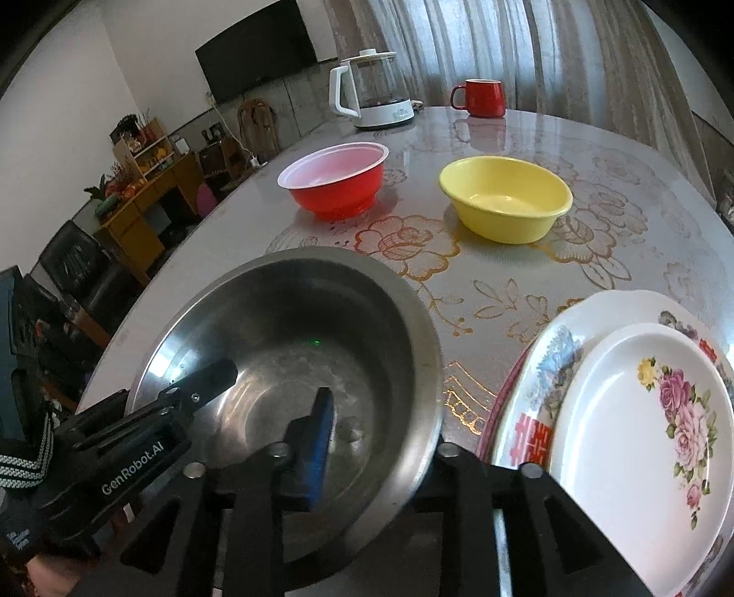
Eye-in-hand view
| point <133, 385> depth estimate | 0.13 meters |
| point <193, 412> distance to camera | 0.12 meters |
| d(point <250, 125>, point <193, 412>) | 2.39 meters |
| point <455, 427> distance from viewpoint | 0.13 meters |
| viewer distance to point <135, 215> | 1.74 meters |
